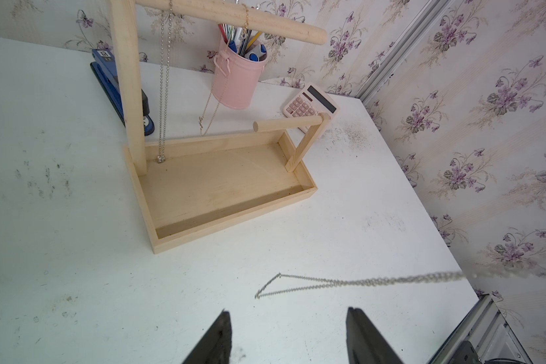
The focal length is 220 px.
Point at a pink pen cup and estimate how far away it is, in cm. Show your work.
Pixel: (236, 73)
Opposite edges: (222, 104), (241, 56)
Apparent size = √((241 - 222)² + (104 - 56)²) = 52 px
Actual size ≈ 10.7 cm
Distance from the camera = focal length × actual size / apparent size = 220 × 10.7 / 52 = 45.3 cm
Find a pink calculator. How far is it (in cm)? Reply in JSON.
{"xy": [311, 102], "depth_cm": 62.2}
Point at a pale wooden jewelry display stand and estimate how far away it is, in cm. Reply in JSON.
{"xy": [223, 180], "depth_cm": 40.6}
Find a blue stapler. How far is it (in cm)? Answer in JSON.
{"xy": [105, 70], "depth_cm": 35.5}
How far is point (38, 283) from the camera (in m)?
0.24
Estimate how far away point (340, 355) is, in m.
0.36
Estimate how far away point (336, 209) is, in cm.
51.1
